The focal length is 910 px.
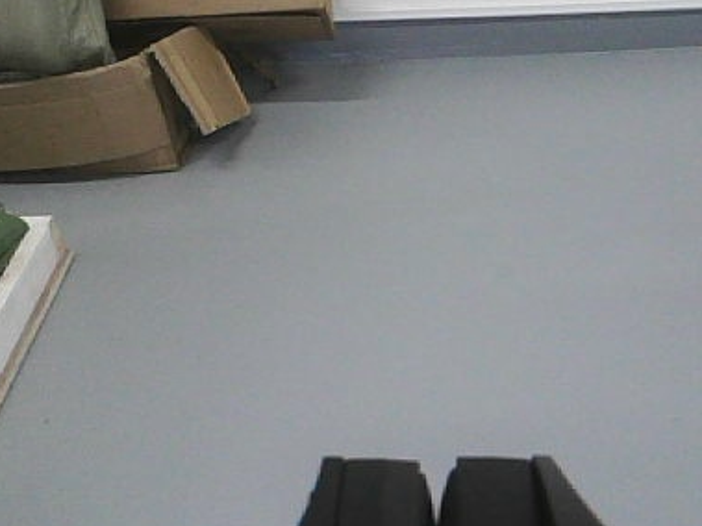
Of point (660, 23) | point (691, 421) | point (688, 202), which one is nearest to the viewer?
point (691, 421)

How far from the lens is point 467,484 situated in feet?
0.428

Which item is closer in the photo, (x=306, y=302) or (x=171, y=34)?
(x=306, y=302)

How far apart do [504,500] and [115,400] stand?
1.413 metres

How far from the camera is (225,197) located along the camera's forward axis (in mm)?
1960

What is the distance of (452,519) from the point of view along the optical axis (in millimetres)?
123

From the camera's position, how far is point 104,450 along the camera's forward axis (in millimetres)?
1385

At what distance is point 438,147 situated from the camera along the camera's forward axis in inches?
81.58

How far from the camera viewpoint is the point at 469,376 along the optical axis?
4.735 feet

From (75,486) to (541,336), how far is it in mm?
751

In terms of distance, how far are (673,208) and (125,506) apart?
117.0 centimetres

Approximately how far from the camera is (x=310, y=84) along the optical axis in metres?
2.393

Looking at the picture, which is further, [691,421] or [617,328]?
[617,328]

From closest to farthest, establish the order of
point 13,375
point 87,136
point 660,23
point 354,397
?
1. point 354,397
2. point 13,375
3. point 87,136
4. point 660,23

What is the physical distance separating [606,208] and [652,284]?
0.869 feet

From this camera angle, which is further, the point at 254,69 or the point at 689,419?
the point at 254,69

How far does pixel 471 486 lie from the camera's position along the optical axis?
0.425 ft

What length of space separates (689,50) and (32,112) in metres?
1.636

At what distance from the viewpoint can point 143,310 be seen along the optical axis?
165.8 centimetres

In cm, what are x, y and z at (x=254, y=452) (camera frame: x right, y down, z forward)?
(-13.9, 27.8, 135.3)

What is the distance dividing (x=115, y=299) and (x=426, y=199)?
0.642 m

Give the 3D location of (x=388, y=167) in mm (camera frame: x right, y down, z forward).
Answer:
(82, -210, 2011)

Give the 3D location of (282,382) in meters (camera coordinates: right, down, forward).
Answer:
(-0.108, 0.190, 1.470)
